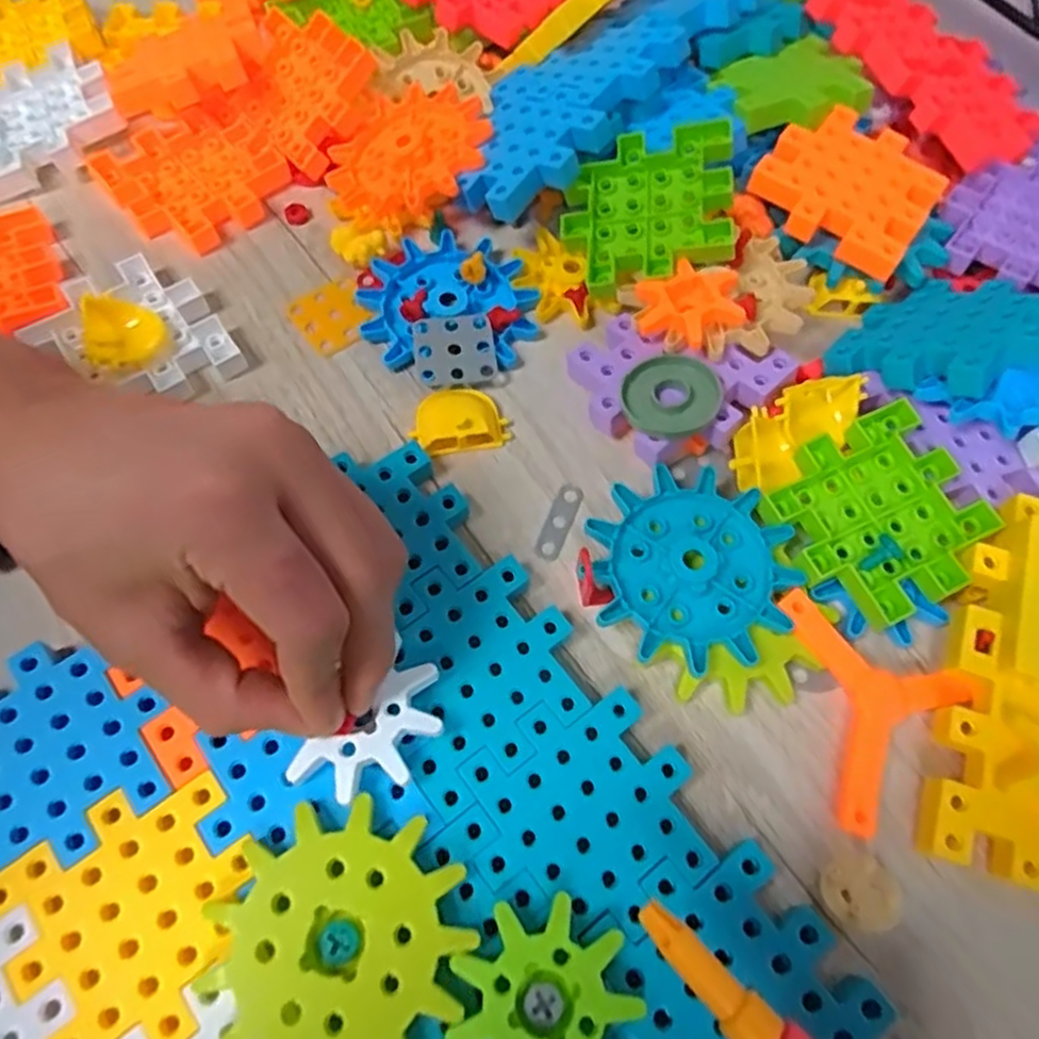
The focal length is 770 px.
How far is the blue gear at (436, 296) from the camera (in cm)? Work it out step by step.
Opposite edges: (356, 297), (540, 297)
Real size ≈ 7.9 cm
Size in the image = 540 − 356 = 184 px
Distance from the camera = focal length × real size / size in the image = 770 × 7.9 / 184 = 33.1 cm
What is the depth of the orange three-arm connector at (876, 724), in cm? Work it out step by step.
Opposite edges: (779, 601), (974, 702)
Real size ≈ 7.5 cm
Size in the image = √((974 − 779)² + (702 − 601)²) = 220 px
Distance from the camera = focal length × real size / size in the image = 770 × 7.5 / 220 = 26.2 cm
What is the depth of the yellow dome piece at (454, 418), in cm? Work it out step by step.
Opposite edges: (409, 436), (508, 420)
Real size ≈ 4.0 cm
Size in the image = √((508 − 409)² + (436 − 420)²) = 100 px
Distance from the camera = focal length × real size / size in the image = 770 × 4.0 / 100 = 30.8 cm
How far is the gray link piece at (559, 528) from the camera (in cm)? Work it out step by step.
Opposite edges: (575, 486), (542, 558)
Real size ≈ 3.0 cm
Size in the image = √((575 − 542)² + (558 − 486)²) = 79 px
Distance from the camera = focal length × real size / size in the image = 770 × 3.0 / 79 = 29.2 cm
